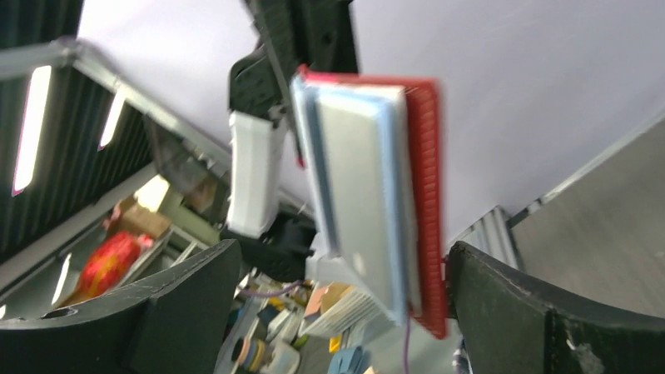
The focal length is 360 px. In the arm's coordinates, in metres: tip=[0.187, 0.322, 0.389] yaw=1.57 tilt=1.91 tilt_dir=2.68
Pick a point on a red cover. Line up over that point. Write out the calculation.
Red cover: pixel (419, 87)
Going straight down, the gripper lands at: (399, 290)
Error right in the picture ≈ 0.065 m
Error up in the picture ≈ -0.020 m (measured in the arm's xy plane; from this camera angle, the point appears above the landing spot)
Picture right, in the arm's axes = (cos(yaw), sin(yaw)) = (cos(1.57), sin(1.57)) = (0.001, 1.000)
Picture up, in the arm's axes = (-sin(yaw), cos(yaw)) = (-1.000, 0.001)
Move = error right * picture right + error up * picture up = 0.065 * (0.001, 1.000) + (-0.020) * (-1.000, 0.001) = (0.020, 0.065) m
New position = tip + move = (0.187, 0.322) + (0.020, 0.065) = (0.207, 0.387) m
Length of the move = sqrt(0.020^2 + 0.065^2) = 0.068 m
Lined up already (within 0.02 m)? 0.068 >= 0.02, so no
